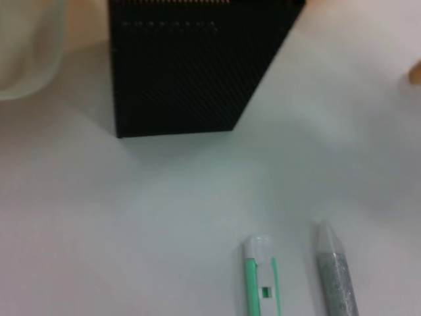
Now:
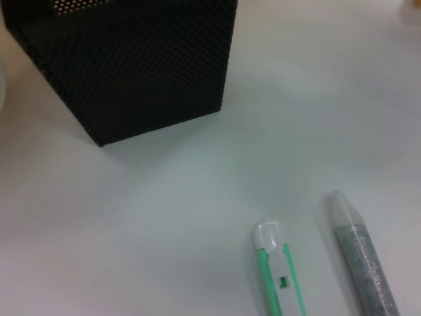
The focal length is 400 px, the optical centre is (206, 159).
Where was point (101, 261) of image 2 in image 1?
[101, 242]
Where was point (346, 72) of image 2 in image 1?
[346, 122]
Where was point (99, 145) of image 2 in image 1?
[118, 137]
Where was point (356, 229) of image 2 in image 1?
[337, 257]
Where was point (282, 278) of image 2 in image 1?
[264, 289]
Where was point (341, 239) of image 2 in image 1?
[322, 265]
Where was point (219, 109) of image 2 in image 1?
[232, 129]
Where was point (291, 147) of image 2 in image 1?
[290, 175]
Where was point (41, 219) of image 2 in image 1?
[51, 192]
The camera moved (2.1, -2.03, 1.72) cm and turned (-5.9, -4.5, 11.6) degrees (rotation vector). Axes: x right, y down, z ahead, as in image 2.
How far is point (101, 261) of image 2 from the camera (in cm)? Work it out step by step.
In image 1: (101, 242)
Lens distortion: small
Without the rotation = (101, 242) rotated by (5.9, 4.5, -11.6) degrees = (149, 215)
Disparity in x = 149 - 101 = 48 px
Pixels from centre = 149 - 206 = -57 px
Depth = (focal length · move right - pixels from centre · move ahead) / disparity = (400 · 2.1 - (-57) · 1.72) / 48 = (840 - (-98.04)) / 48 = 938.04 / 48 = 19.5 cm
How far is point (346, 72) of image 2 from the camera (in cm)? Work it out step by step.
In image 1: (346, 122)
Lens distortion: small
Without the rotation = (346, 122) rotated by (5.9, 4.5, -11.6) degrees = (370, 46)
Disparity in y = 46 - 72 = -26 px
Pixels from centre = 46 - 159 = -113 px
Depth = (focal length · move down - pixels from centre · move ahead) / disparity = (400 · (-2.03) - (-113) · 1.72) / (-26) = (-812 - (-194.36)) / (-26) = -617.64 / (-26) = 23.8 cm
